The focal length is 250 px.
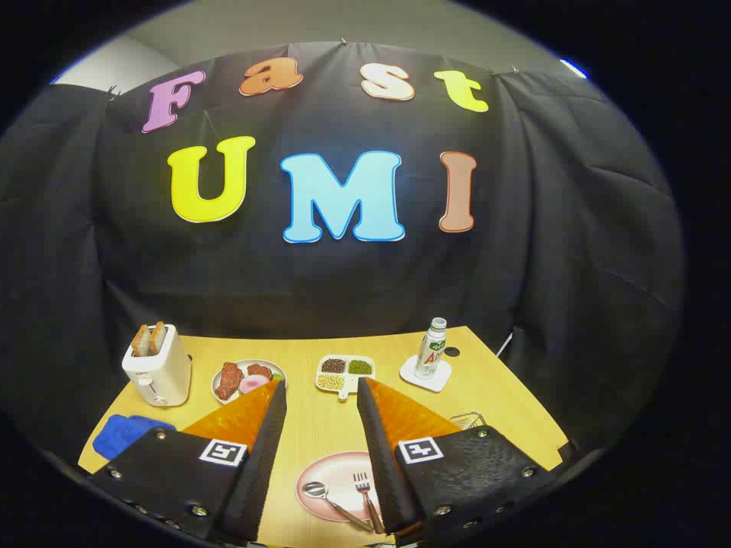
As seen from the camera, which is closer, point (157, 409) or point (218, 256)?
point (157, 409)

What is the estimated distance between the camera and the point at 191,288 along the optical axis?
0.612 m

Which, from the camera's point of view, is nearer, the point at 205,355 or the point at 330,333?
the point at 205,355

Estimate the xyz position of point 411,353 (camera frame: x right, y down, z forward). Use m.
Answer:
(0.156, 0.289, 0.743)

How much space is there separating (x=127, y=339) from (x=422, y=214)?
1.227 metres

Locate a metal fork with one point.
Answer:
(367, 501)

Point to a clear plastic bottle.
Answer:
(432, 348)

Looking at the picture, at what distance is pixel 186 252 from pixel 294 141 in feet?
1.556

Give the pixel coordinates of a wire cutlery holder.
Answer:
(469, 419)

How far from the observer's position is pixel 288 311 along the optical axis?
717mm

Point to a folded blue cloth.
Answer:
(128, 432)

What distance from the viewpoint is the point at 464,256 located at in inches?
31.53

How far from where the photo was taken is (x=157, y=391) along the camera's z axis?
1.032 feet

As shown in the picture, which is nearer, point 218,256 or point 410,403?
point 410,403

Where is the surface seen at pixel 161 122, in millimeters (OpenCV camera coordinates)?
(-583, -550, 391)

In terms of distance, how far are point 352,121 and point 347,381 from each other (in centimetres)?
80.2

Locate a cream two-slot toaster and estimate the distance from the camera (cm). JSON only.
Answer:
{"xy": [158, 367], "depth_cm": 31.7}

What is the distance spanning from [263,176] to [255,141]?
4.96 inches

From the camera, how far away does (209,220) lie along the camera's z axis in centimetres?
55.9

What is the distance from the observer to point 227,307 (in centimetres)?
66.4

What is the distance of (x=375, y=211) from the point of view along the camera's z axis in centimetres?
66.5

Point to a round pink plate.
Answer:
(330, 473)

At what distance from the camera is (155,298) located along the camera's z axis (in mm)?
585
